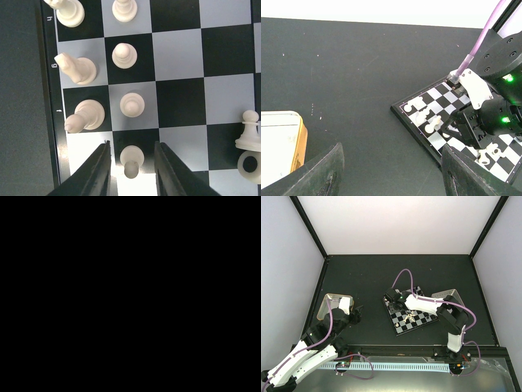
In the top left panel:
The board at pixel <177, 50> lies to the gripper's right.
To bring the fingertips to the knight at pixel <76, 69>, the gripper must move 0.03 m to the left, 0.04 m up and 0.01 m forward.
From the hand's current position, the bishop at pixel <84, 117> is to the left.
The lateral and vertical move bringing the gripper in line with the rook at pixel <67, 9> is 0.04 m to the left and 0.07 m up.
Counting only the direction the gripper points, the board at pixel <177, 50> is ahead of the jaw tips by 0.04 m.
